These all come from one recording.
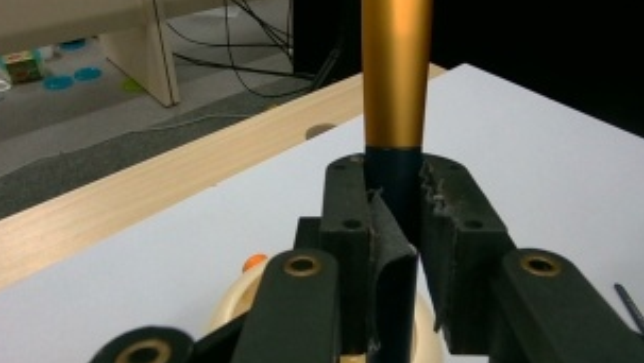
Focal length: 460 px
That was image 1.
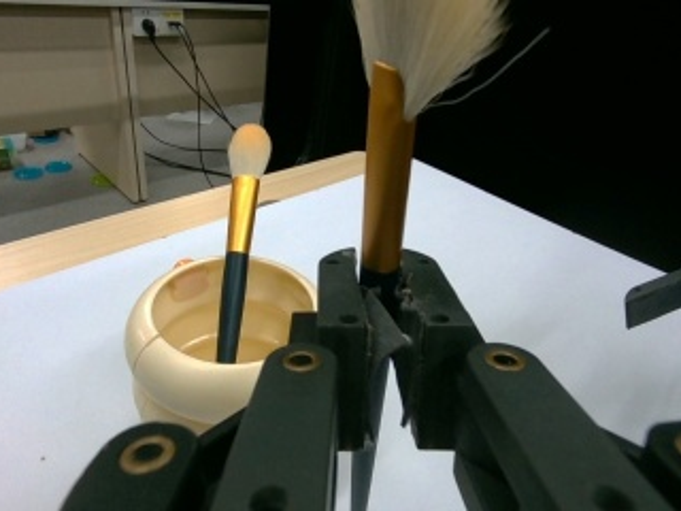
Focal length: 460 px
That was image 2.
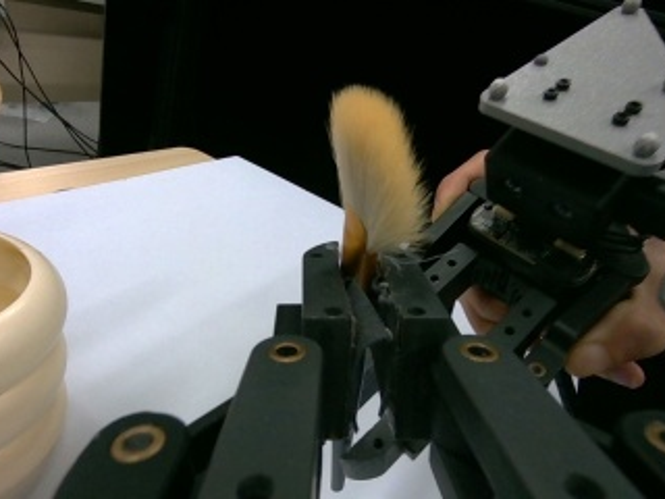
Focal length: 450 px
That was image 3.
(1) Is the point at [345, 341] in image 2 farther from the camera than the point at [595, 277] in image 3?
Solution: Nope.
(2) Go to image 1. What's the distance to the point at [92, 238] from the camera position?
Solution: Approximately 39.2 cm.
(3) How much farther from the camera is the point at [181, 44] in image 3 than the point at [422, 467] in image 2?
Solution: 98.6 cm.
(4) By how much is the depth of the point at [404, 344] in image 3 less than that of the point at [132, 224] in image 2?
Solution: 40.6 cm.
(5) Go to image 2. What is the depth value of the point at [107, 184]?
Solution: Approximately 184.8 cm.
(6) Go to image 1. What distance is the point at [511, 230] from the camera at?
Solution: Approximately 37.6 cm.
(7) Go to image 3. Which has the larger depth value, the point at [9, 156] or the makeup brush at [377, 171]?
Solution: The point at [9, 156].
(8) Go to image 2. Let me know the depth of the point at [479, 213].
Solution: Approximately 56.5 cm.
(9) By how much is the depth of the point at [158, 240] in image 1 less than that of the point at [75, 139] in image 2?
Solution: 163.9 cm.
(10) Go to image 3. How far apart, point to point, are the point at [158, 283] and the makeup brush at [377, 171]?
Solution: Approximately 31.5 cm.
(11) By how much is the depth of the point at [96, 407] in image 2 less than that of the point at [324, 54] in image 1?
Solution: 126.5 cm.
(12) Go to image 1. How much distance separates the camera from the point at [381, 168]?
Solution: Approximately 10.8 cm.
